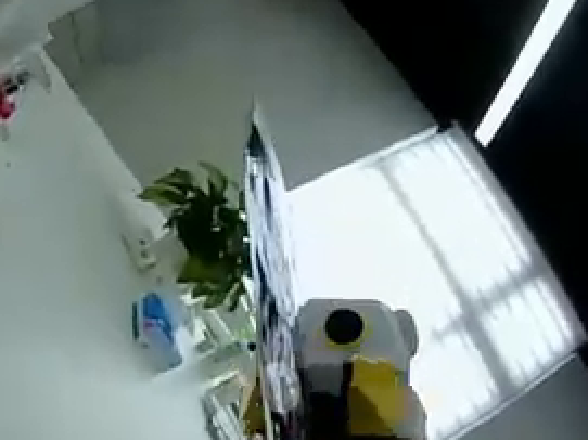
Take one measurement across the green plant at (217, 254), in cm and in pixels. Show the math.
Actual size: about 37.3 cm
Edge pixels: (182, 170), (238, 302)
Size in the image = sqrt((238 - 182)^2 + (302 - 170)^2) = 143 px
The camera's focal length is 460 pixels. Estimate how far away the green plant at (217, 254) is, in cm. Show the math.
Depth = focal length * actual size / size in the image = 460 * 37.3 / 143 = 120.0 cm
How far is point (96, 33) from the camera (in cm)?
293.7
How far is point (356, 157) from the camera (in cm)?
274.5
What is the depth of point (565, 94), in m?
2.13
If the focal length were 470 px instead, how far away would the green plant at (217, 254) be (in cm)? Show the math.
Depth = focal length * actual size / size in the image = 470 * 37.3 / 143 = 122.6 cm
